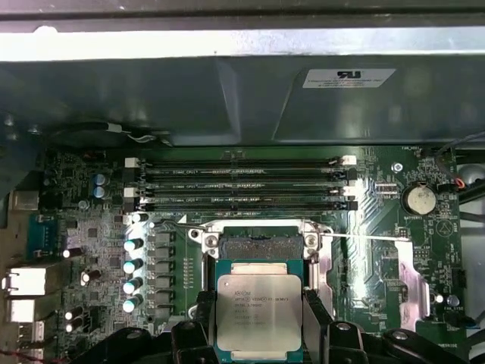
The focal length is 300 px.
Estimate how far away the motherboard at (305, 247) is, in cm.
21.0
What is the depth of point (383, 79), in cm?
11.0
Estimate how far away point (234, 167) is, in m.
0.217
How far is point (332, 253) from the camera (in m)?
0.213
